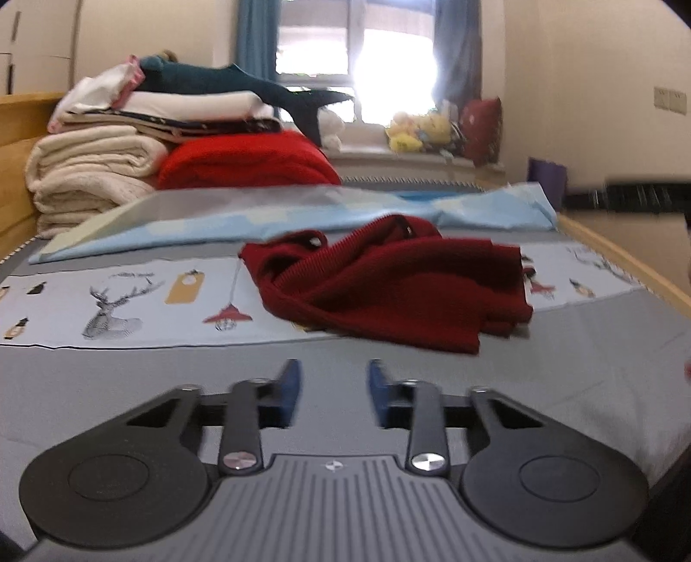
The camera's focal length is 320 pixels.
So how far away from us is the red quilt at [247, 164] in this picture?
A: 264 cm B: 49 cm C: 86 cm D: 151 cm
C
I'm wondering how far the light blue sheet at [280, 221] is from the red quilt at [247, 164].
A: 20 cm B: 10 cm C: 44 cm
A
Would the light blue sheet at [280, 221] be more than 110 cm from the camera in this shot?
A: Yes B: No
B
